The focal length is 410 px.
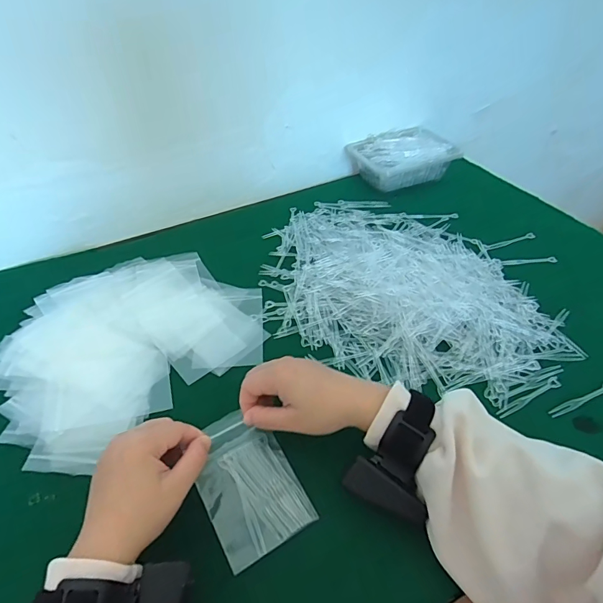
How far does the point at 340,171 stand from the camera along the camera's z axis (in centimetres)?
75.6

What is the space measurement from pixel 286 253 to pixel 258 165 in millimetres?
198

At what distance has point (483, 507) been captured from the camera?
0.302 metres

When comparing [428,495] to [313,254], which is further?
[313,254]

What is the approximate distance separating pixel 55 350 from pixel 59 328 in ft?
0.105

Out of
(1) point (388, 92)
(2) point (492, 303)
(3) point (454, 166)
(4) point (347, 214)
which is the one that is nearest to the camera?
(2) point (492, 303)

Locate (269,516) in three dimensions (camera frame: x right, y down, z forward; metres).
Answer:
(-0.027, 0.184, 0.351)

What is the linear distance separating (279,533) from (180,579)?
0.304 ft

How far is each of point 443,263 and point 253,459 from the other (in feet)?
1.134

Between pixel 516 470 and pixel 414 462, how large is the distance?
0.076m

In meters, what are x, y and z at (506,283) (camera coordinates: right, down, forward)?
(0.269, -0.023, 0.536)

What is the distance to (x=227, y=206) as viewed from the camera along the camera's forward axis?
28.20 inches

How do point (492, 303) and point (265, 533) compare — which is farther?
point (492, 303)

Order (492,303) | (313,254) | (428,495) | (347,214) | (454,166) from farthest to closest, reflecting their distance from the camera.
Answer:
(454,166) → (347,214) → (313,254) → (492,303) → (428,495)

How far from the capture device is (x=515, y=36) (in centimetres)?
127.1

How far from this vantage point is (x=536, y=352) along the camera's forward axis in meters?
0.472

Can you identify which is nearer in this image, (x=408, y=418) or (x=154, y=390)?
(x=408, y=418)

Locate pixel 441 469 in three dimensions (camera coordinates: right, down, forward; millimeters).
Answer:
(106, 128, 312)

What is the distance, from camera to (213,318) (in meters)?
0.519

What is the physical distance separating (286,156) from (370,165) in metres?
0.148

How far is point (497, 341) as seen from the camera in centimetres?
47.2

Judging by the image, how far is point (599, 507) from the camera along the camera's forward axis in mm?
286

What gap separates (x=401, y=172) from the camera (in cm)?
69.6
